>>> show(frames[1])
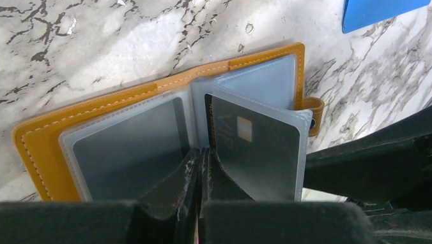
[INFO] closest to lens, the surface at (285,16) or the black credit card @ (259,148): black credit card @ (259,148)
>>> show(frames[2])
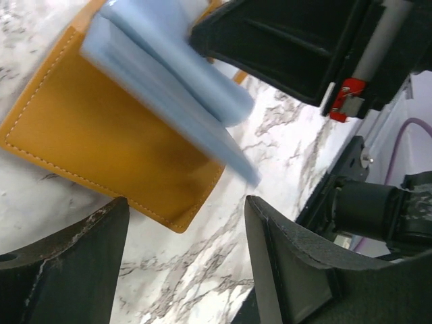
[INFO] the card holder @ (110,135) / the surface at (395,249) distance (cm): 29.0
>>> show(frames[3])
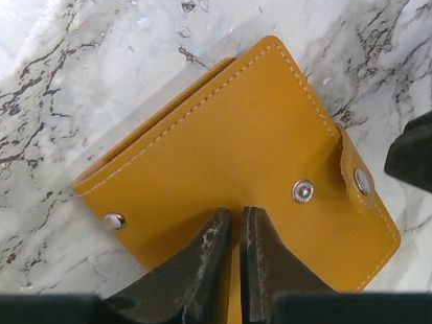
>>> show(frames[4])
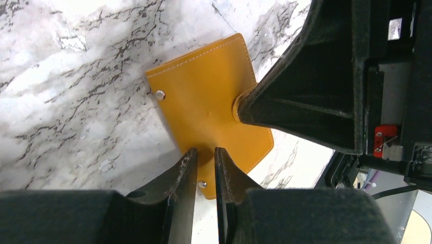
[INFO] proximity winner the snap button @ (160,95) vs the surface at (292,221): surface at (292,221)
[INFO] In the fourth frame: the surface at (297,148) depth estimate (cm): 25.5
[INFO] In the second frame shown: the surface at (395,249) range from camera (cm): 29.2
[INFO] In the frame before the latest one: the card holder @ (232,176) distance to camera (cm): 15.0
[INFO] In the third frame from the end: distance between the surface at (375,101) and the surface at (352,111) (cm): 0.9
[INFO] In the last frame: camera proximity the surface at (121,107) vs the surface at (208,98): surface at (121,107)
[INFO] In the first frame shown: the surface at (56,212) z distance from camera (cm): 3.3
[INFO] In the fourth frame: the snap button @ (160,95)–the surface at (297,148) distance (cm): 17.8
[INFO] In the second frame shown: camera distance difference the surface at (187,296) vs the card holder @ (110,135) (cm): 6.5
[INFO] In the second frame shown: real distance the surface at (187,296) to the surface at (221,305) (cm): 4.2
